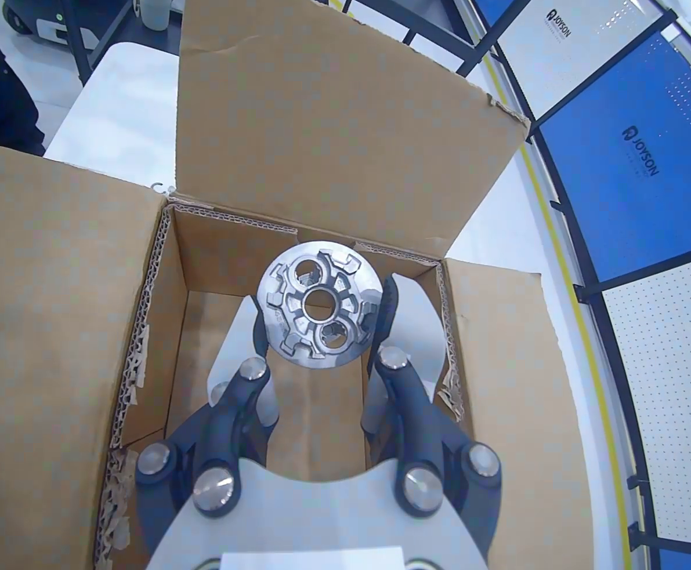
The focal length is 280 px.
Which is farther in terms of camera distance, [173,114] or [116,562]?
[173,114]

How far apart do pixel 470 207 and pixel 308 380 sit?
0.248 metres

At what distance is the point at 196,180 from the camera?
6.91 inches

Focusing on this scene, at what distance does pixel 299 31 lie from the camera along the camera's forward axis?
0.133m

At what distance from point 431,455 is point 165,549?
0.057m

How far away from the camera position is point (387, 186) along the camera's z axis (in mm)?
207

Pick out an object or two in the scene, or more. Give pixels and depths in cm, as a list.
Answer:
- disc (292, 296): 11.4 cm
- box (328, 124): 16.8 cm

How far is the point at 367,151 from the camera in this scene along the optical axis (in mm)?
185

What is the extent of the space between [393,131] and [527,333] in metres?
0.218

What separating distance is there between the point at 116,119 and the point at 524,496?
602 mm

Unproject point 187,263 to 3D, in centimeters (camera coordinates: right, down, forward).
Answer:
(-14.8, -1.7, 25.0)

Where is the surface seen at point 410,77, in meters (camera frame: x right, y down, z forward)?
(0.038, -0.119, 0.160)

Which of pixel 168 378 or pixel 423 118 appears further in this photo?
pixel 168 378

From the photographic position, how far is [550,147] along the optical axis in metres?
2.271

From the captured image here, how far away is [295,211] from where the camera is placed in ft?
0.677

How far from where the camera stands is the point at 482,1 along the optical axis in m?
2.674

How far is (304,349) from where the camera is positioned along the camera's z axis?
0.112 m

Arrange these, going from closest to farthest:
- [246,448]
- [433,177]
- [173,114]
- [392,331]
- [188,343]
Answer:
[246,448] → [392,331] → [433,177] → [188,343] → [173,114]
